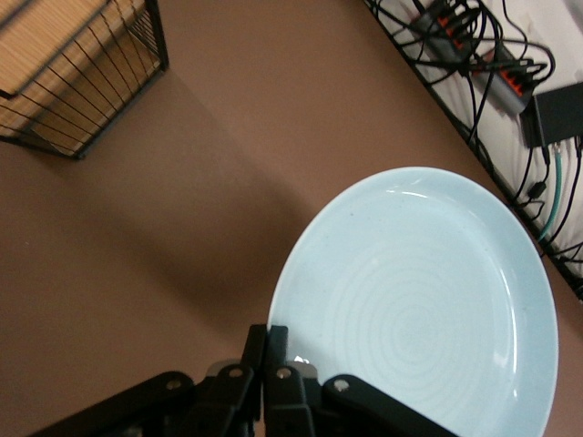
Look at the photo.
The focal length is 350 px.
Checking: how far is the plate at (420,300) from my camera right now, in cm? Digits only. 19
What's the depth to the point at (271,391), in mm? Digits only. 108
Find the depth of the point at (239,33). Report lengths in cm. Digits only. 45
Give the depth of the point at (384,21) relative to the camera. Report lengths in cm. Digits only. 50
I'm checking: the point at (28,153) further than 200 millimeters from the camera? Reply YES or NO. YES
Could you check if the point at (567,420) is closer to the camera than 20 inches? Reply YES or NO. NO
